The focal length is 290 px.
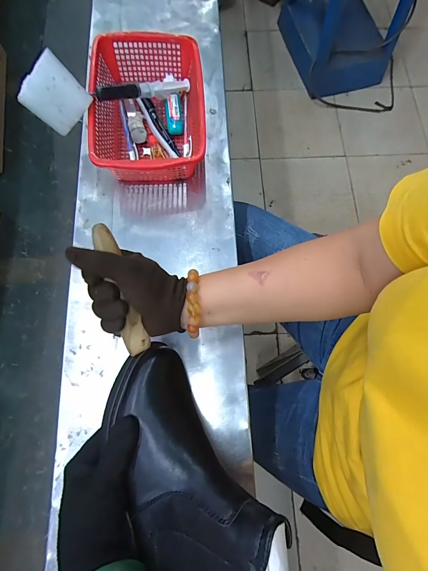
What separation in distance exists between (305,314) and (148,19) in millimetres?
581

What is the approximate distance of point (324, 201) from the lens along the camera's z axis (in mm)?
1321

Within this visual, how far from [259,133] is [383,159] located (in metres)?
0.59

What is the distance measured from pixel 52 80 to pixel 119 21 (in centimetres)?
28.5

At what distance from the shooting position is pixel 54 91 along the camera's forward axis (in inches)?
13.79

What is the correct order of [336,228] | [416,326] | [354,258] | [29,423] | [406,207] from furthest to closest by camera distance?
[336,228] → [29,423] → [354,258] → [406,207] → [416,326]

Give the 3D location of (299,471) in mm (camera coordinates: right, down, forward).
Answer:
(123, 267, 422)

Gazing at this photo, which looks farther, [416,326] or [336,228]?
[336,228]

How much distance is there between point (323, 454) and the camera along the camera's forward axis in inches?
14.58

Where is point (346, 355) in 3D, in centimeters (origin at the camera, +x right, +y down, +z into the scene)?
(16.3, 8.6, 36.4)

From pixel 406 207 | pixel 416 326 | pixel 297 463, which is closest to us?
pixel 416 326

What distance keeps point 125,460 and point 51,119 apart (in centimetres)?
41.0

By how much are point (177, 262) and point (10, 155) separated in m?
0.33

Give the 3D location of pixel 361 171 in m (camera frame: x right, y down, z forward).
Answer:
(0.679, -0.523, 1.353)

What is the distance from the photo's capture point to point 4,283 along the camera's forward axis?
0.41m

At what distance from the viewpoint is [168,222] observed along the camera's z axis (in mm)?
424

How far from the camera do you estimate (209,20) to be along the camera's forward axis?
52.1 centimetres

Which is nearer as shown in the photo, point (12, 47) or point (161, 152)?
point (161, 152)

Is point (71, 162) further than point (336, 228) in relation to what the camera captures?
No

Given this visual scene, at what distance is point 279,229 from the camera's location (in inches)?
19.23

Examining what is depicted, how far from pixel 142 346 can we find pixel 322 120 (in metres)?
1.54

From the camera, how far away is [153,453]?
27.0 centimetres

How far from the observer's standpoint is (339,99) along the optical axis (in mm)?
1440
